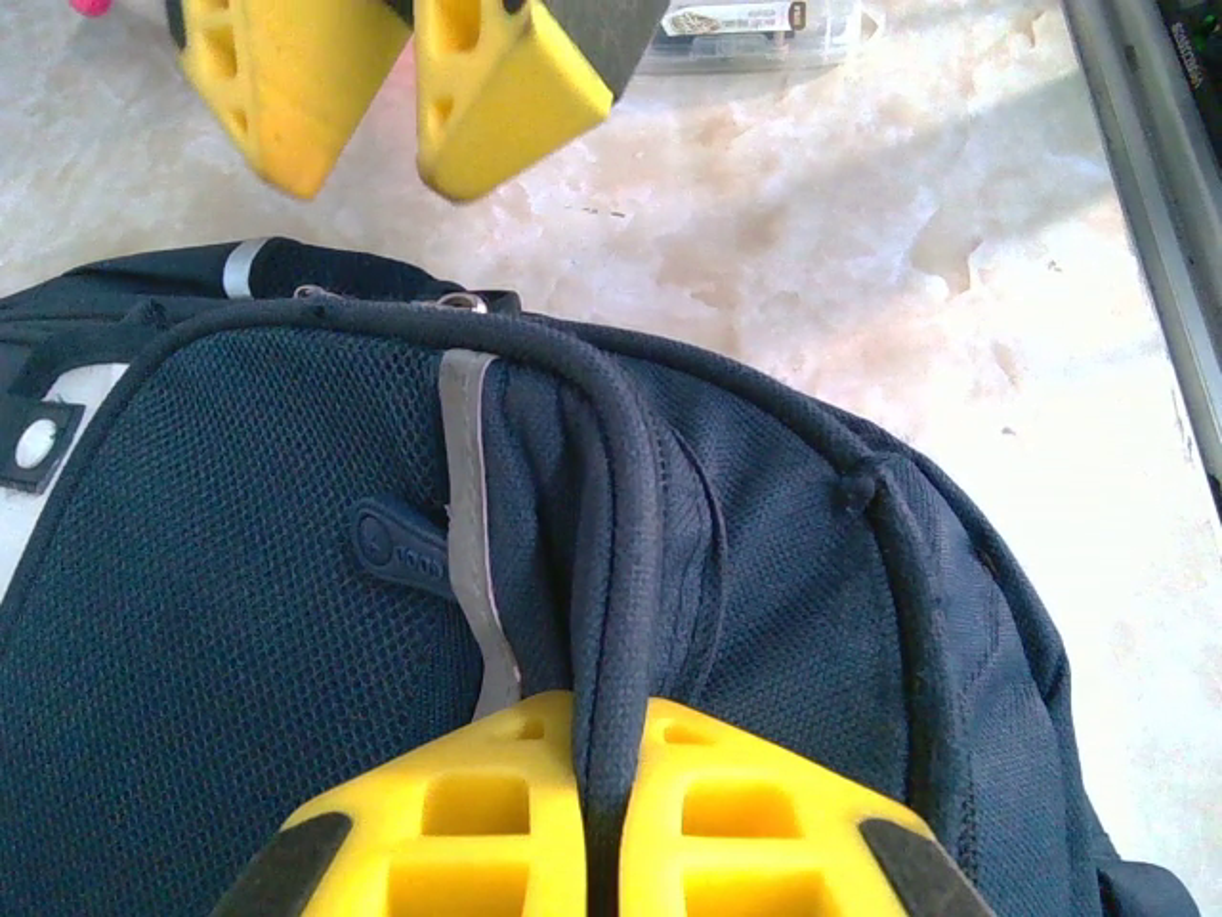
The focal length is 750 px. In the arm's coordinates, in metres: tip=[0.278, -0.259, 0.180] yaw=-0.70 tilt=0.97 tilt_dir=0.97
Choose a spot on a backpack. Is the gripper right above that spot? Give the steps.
Backpack: at (371, 505)
Spot straight below the gripper: (604, 739)
Offset right in the picture ≈ -0.039 m
Offset up in the picture ≈ 0.037 m
Picture right, in the arm's axes = (cos(yaw), sin(yaw)) = (cos(-0.70), sin(-0.70)) = (0.765, -0.644)
Picture up, in the arm's axes = (-sin(yaw), cos(yaw)) = (0.644, 0.765)
Move = offset right * picture right + offset up * picture up = -0.039 * (0.765, -0.644) + 0.037 * (0.644, 0.765) = (-0.006, 0.053) m
Goal = tip + move = (0.278, -0.259) + (-0.006, 0.053) = (0.272, -0.206) m
Length of the move = sqrt((-0.006)^2 + 0.053^2) = 0.053 m
Lined up (within 0.02 m)? 0.053 >= 0.02, so no
